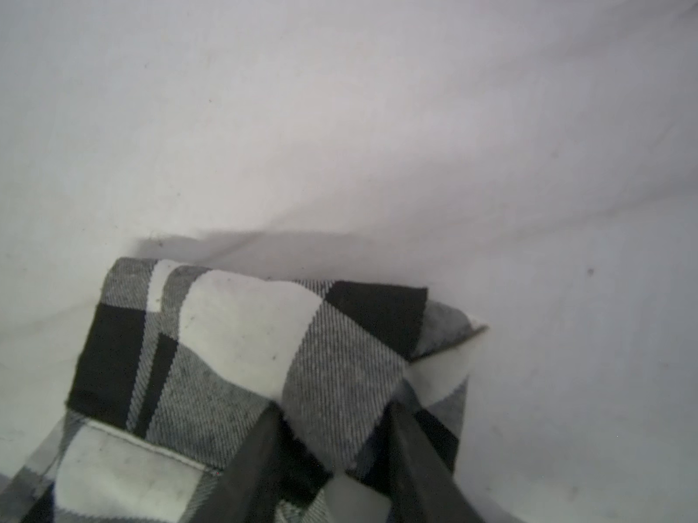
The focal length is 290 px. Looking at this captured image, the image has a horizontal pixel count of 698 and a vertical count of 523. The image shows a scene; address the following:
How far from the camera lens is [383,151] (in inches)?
4.01

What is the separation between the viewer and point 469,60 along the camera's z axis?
100 millimetres

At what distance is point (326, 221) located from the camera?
0.339 ft

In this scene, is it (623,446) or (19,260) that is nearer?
(623,446)

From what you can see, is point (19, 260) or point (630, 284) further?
point (19, 260)

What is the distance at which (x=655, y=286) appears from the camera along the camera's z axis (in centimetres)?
9.4

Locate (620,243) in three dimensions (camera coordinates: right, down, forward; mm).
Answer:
(82, -5, 95)

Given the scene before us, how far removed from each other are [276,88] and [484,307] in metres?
0.102

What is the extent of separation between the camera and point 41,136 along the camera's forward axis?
0.379 ft

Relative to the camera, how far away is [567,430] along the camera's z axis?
95 millimetres

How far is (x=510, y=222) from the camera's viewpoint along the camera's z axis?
0.320ft

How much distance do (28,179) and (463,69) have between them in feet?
0.583

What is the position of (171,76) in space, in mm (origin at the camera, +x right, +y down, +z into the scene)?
(-70, -69, 110)

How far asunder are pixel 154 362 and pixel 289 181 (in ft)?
0.231

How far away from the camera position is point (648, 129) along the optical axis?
0.311ft

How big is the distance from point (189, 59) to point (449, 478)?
153 millimetres
